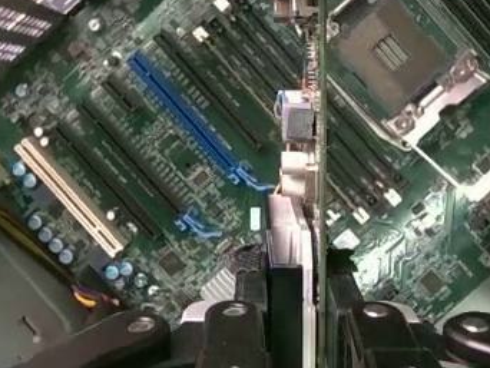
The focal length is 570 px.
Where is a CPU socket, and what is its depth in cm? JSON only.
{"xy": [391, 52], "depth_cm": 33.8}
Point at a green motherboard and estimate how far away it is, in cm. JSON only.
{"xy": [164, 182], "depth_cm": 33.7}
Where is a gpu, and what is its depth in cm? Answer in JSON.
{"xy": [294, 182], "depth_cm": 15.7}
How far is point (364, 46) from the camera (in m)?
0.336
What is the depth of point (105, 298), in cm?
29.1
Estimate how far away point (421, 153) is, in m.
0.313
